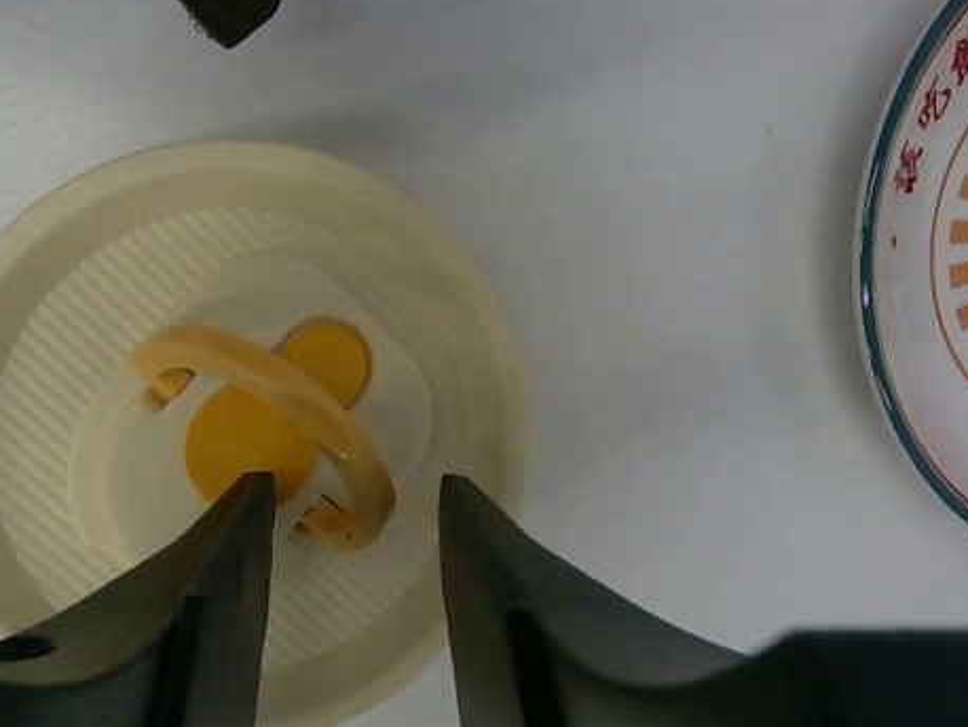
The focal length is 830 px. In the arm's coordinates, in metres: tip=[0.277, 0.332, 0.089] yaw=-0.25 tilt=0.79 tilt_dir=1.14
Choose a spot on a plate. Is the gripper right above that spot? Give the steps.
Plate: at (943, 216)
Spot straight below the gripper: (350, 488)
Gap right in the picture: about 0.189 m
Gap up in the picture: about 0.060 m
Picture right, in the arm's axes = (cos(yaw), sin(yaw)) = (cos(-0.25), sin(-0.25)) = (0.969, -0.247)
Picture up, in the arm's axes = (-sin(yaw), cos(yaw)) = (0.247, 0.969)
Move = gap right * picture right + gap up * picture up = 0.189 * (0.969, -0.247) + 0.060 * (0.247, 0.969) = (0.198, 0.011) m
Goal = tip + move = (0.277, 0.332) + (0.198, 0.011) = (0.475, 0.343) m
Length of the move = sqrt(0.198^2 + 0.011^2) = 0.198 m
Lined up (within 0.02 m)? 0.198 >= 0.02, so no
